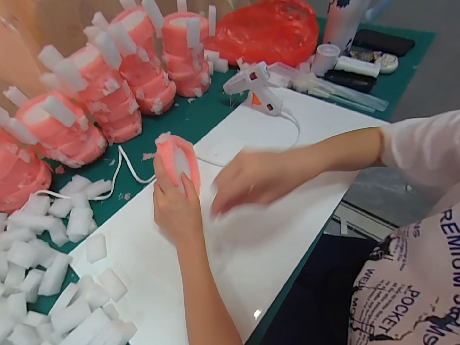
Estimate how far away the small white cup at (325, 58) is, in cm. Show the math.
Edges: (331, 43), (319, 77)
Real size ≈ 8.9 cm
Apparent size = √((331 - 319)² + (77 - 43)²) = 36 px
Focal length ≈ 230 px
Distance from the camera = focal length × real size / apparent size = 230 × 8.9 / 36 = 56.9 cm
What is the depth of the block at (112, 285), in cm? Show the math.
Edges: (103, 271), (122, 297)
Real size ≈ 4.8 cm
Apparent size = √((122 - 103)² + (297 - 271)²) = 32 px
Distance from the camera = focal length × real size / apparent size = 230 × 4.8 / 32 = 34.5 cm
